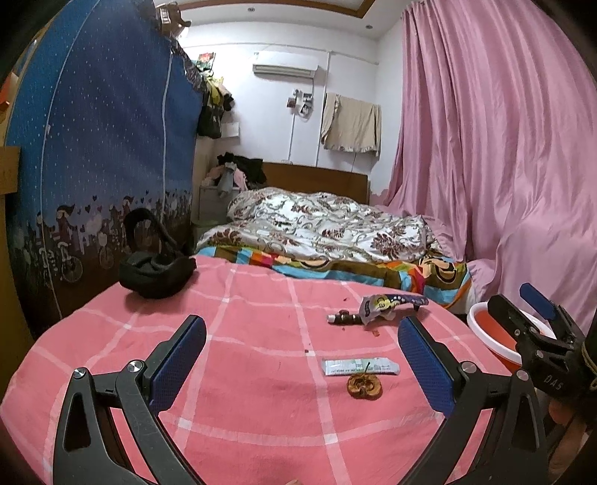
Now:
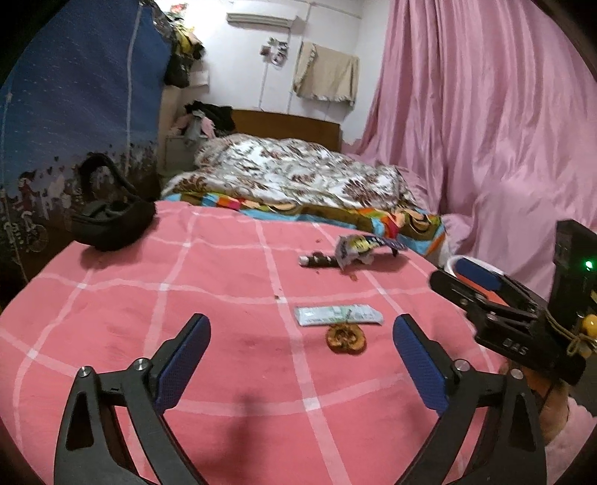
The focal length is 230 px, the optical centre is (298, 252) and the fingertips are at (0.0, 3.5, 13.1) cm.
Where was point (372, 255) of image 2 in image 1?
[394, 311]
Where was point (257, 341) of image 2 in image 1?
[287, 387]
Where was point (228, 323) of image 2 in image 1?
[263, 371]
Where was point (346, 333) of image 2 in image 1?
[364, 382]
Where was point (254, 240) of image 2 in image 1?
[287, 298]
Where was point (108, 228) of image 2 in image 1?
[154, 280]
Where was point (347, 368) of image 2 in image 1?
[364, 411]
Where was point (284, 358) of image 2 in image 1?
[310, 402]
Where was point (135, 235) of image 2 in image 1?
[177, 287]
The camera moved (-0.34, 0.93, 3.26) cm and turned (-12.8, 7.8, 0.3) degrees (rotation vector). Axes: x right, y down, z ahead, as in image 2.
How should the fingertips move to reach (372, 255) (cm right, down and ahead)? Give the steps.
In image 1: (394, 311)
Lens distortion: too large to triangulate
Depth by eye ≈ 27.9 cm
Right of the camera ≈ 9.3 cm
Down from the camera ≈ 0.4 cm
From the fingertips = (right, down, depth) - fingertips = (9.3, 0.4, 27.9) - (0.0, 3.5, 13.1) = (9.3, -3.1, 14.8) cm
Would the fingertips close on that exact spot? no
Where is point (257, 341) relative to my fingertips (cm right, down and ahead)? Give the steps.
In image 1: (287, 387)
Lens distortion: too large to triangulate
Depth by eye ≈ 15.4 cm
Right of the camera ≈ -3.0 cm
Down from the camera ≈ 6.4 cm
From the fingertips = (right, down, depth) - fingertips = (-3.0, 6.4, 15.4) - (0.0, 3.5, 13.1) = (-3.0, 2.9, 2.3) cm
Would the fingertips close on that exact spot? no
